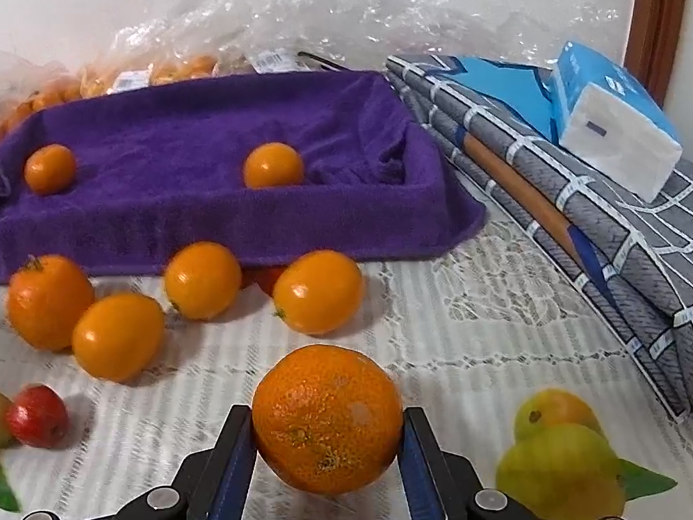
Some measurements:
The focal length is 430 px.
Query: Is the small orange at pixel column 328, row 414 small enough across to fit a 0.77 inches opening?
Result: No
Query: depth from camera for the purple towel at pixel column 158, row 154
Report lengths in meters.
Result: 0.283 meters from the camera.
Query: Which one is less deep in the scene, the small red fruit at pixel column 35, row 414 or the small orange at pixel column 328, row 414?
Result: The small orange is closest.
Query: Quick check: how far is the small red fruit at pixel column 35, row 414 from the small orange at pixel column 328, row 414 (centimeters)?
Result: 11.0 centimeters or so.
